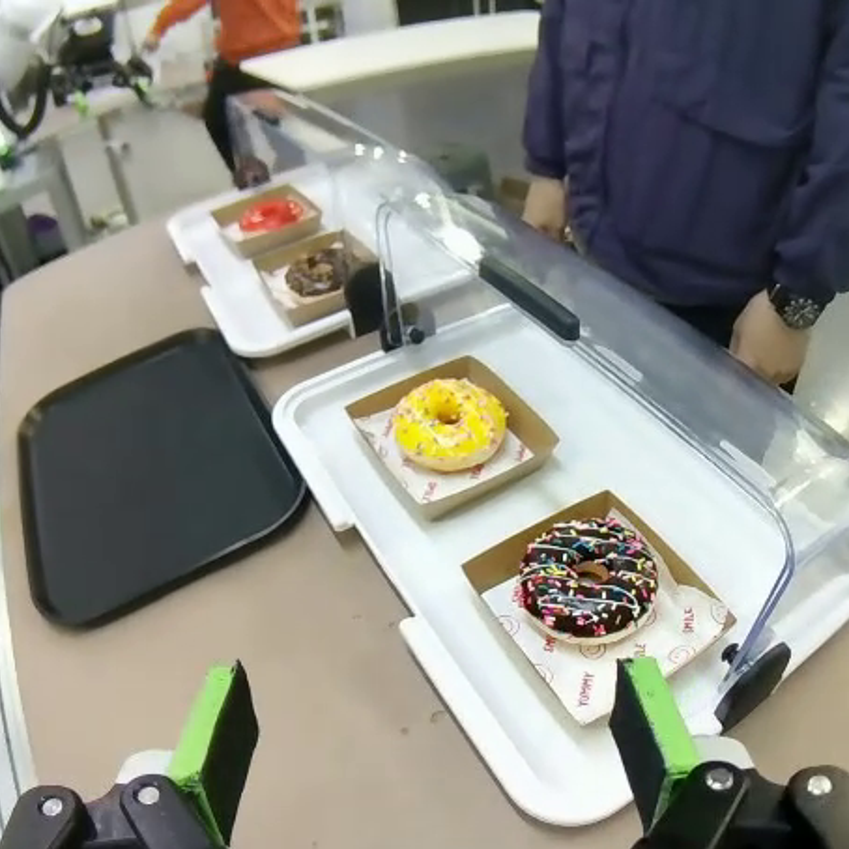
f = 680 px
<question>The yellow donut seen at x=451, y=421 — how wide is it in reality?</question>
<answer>90 millimetres.</answer>
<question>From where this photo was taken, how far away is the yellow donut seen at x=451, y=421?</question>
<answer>576 millimetres.</answer>
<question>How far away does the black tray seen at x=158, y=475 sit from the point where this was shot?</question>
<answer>590 millimetres.</answer>
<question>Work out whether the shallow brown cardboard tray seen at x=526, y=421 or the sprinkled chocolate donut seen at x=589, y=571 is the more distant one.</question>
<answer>The shallow brown cardboard tray.</answer>
